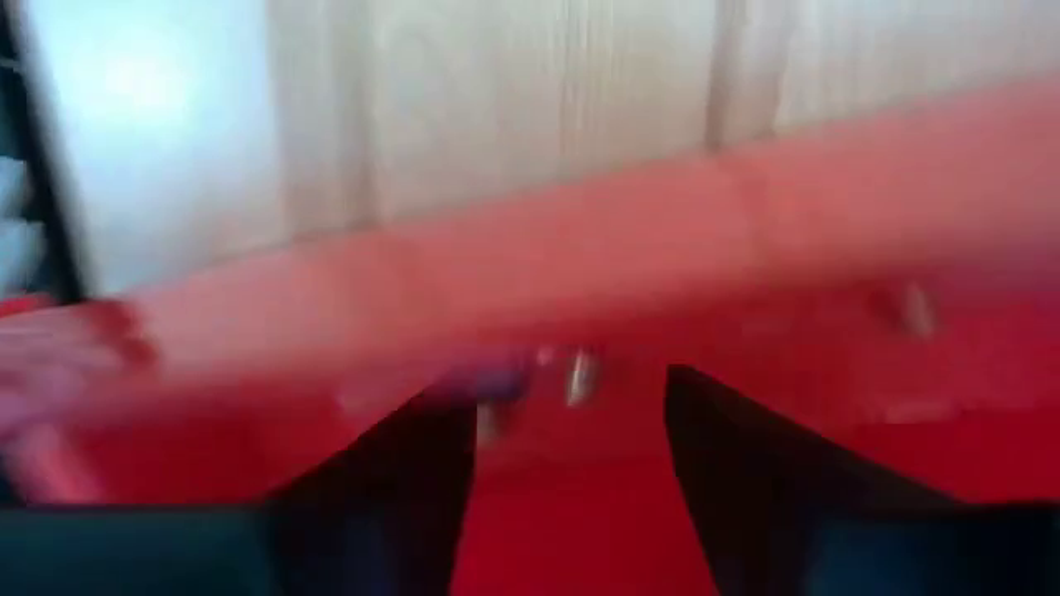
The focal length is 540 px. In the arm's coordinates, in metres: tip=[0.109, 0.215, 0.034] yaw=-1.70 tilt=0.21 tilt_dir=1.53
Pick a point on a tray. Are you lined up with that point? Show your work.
Tray: pixel (663, 249)
Going straight down, the gripper lands at: (594, 321)
Gap right in the picture ≈ 0.016 m
Gap up in the picture ≈ 0.020 m
Picture right, in the arm's axes = (cos(yaw), sin(yaw)) = (cos(-1.70), sin(-1.70)) = (-0.129, -0.992)
Picture up, in the arm's axes = (-sin(yaw), cos(yaw)) = (0.992, -0.129)
Move = gap right * picture right + gap up * picture up = 0.016 * (-0.129, -0.992) + 0.020 * (0.992, -0.129) = (0.018, -0.018) m
New position = tip + move = (0.109, 0.215) + (0.018, -0.018) = (0.127, 0.197) m
Distance to move = sqrt(0.018^2 + (-0.018)^2) = 0.025 m
Lined up (within 0.02 m)? 0.025 >= 0.02, so no
